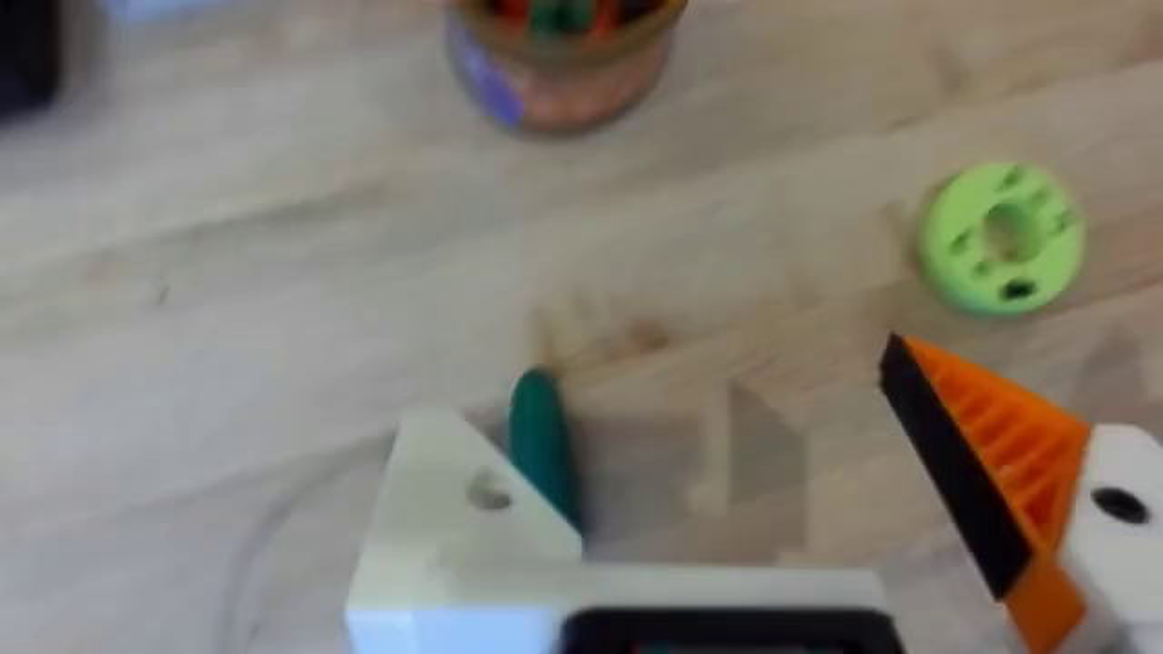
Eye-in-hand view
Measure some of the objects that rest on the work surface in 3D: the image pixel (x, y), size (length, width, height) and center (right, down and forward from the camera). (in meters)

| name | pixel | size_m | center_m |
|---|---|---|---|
| light green tape roll | [1000, 238] | [0.092, 0.087, 0.020] | [0.249, -0.051, 0.398] |

